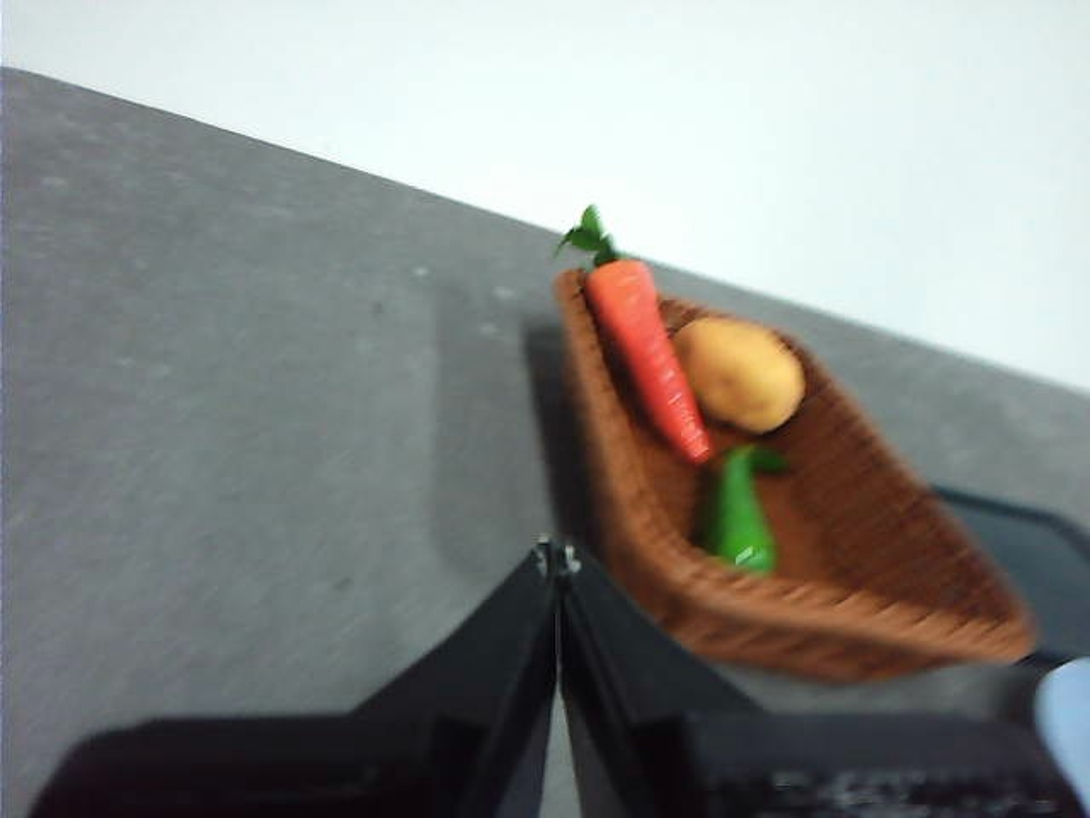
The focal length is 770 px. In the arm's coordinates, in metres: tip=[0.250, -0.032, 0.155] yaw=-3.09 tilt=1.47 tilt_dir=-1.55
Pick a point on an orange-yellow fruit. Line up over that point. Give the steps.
Orange-yellow fruit: at (740, 375)
Where the gripper would land: below the picture
Error right in the picture: about 0.143 m
Error up in the picture: about 0.330 m
Picture right, in the arm's axes = (cos(yaw), sin(yaw)) = (cos(-3.09), sin(-3.09)) = (-0.999, -0.052)
Picture up, in the arm's axes = (-sin(yaw), cos(yaw)) = (0.052, -0.999)
Move = error right * picture right + error up * picture up = 0.143 * (-0.999, -0.052) + 0.330 * (0.052, -0.999) = (-0.126, -0.337) m
Target = tip + move = (0.250, -0.032) + (-0.126, -0.337) = (0.124, -0.369) m
Length of the move = sqrt((-0.126)^2 + (-0.337)^2) = 0.360 m
Lined up already (within 0.02 m)? 0.360 >= 0.02, so no
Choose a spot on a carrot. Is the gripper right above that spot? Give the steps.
Carrot: at (648, 350)
Where the gripper would land: below the picture
Error right in the picture: about 0.081 m
Error up in the picture: about 0.319 m
Picture right, in the arm's axes = (cos(yaw), sin(yaw)) = (cos(-3.09), sin(-3.09)) = (-0.999, -0.052)
Picture up, in the arm's axes = (-sin(yaw), cos(yaw)) = (0.052, -0.999)
Move = error right * picture right + error up * picture up = 0.081 * (-0.999, -0.052) + 0.319 * (0.052, -0.999) = (-0.064, -0.323) m
Target = tip + move = (0.250, -0.032) + (-0.064, -0.323) = (0.186, -0.355) m
Length of the move = sqrt((-0.064)^2 + (-0.323)^2) = 0.329 m
Lined up (within 0.02 m)? 0.329 >= 0.02, so no
